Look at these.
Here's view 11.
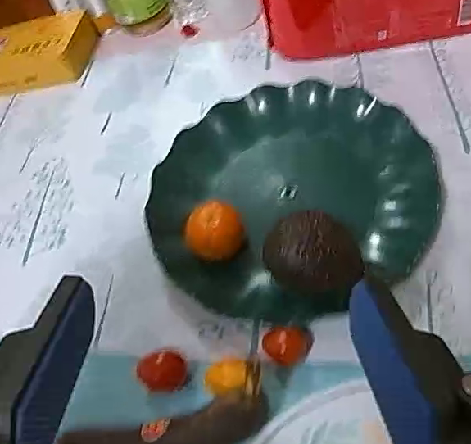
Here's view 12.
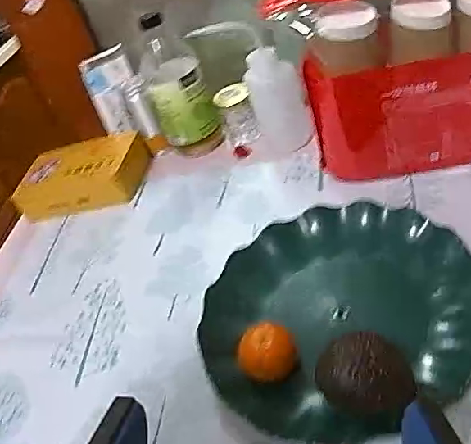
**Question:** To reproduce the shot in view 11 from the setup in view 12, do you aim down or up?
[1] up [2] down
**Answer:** 2

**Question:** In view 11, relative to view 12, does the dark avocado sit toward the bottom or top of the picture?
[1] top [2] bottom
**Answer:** 1

